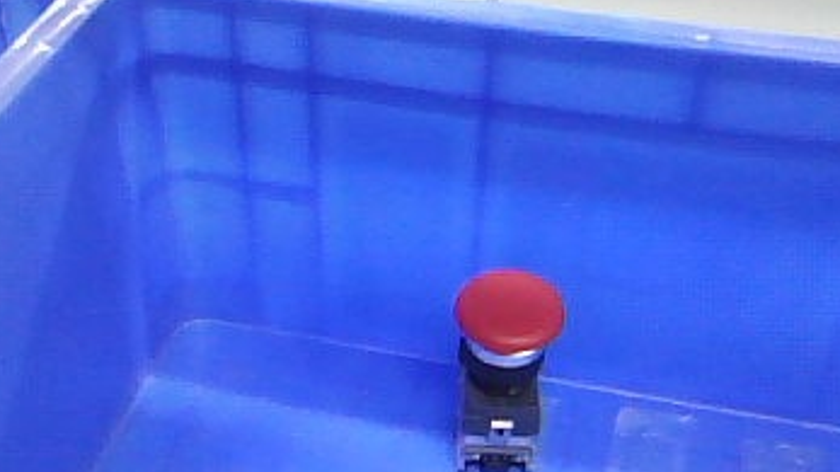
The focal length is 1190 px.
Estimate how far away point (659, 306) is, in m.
0.456
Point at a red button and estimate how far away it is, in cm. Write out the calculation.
Pixel: (509, 311)
Opposite edges: (456, 313), (565, 313)
Size in pixels = 565 - 456 = 109 px
Physical size ≈ 3.8 cm
Depth = focal length * physical size / size in pixels = 1190 * 3.8 / 109 = 41.5 cm
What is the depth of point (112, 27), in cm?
42.0
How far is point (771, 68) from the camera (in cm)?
38.2
